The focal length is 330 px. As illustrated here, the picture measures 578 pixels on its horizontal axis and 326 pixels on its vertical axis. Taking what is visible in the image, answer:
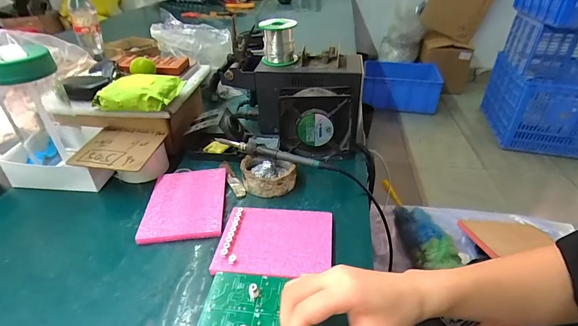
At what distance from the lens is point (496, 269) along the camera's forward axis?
1.096 ft

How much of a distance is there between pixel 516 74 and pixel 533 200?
0.865 meters

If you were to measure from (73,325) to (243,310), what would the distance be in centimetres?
17.4

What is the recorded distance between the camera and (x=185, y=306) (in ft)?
1.166

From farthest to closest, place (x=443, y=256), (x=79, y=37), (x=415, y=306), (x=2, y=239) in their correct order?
(x=79, y=37), (x=443, y=256), (x=2, y=239), (x=415, y=306)

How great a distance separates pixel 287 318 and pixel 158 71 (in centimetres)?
52.9

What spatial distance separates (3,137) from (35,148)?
77 millimetres

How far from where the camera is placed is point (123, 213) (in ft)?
1.592

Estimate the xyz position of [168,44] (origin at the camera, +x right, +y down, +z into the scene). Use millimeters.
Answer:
(-281, -275, 772)

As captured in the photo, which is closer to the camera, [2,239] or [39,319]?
[39,319]

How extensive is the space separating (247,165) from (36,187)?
0.342m

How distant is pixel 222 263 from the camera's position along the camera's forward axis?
384 mm

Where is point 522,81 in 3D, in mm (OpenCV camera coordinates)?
(1455, -506, 2065)

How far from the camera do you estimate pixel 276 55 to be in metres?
0.596

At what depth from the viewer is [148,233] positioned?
16.99 inches

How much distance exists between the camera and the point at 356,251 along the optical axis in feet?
1.377

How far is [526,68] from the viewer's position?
6.900 ft

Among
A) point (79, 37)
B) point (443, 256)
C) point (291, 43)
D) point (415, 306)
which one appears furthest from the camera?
point (79, 37)

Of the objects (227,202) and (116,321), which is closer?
(116,321)

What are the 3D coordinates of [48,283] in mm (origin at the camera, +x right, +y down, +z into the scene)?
(-280, 140, 386)

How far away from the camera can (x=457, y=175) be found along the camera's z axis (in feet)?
6.038

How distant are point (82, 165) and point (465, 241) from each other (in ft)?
3.001

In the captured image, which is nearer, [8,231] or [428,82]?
[8,231]
